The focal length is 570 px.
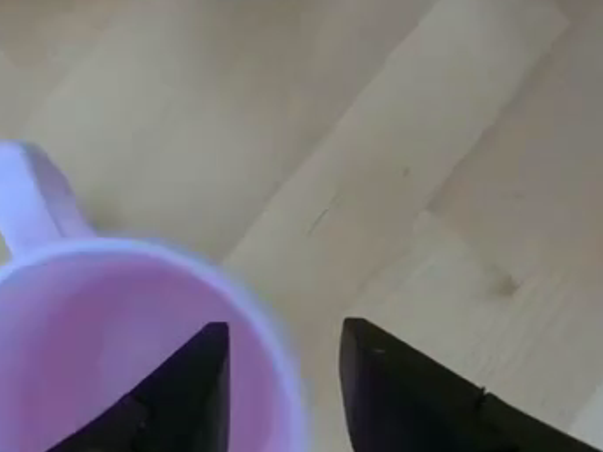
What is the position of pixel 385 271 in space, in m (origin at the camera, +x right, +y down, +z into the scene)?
(0.032, 0.018, 0.229)

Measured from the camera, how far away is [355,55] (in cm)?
23.9

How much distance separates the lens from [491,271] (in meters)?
0.236

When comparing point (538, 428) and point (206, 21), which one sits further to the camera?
point (206, 21)

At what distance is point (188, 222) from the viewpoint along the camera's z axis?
0.713 ft

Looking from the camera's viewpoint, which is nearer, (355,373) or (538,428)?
(538,428)

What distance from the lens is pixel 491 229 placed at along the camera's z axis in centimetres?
23.9

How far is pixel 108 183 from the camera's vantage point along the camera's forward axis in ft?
0.701

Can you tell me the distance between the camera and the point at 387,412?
0.080m

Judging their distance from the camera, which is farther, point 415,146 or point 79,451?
point 415,146

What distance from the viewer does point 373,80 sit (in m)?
0.239

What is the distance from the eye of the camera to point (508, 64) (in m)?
0.250

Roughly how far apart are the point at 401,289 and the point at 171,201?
9.6 centimetres

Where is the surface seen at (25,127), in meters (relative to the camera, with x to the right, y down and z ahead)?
(-0.108, -0.039, 0.211)

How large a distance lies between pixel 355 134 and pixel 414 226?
0.141 feet

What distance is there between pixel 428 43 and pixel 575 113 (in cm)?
6.7

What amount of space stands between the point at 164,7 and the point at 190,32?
0.049 feet

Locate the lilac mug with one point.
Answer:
[76, 350]
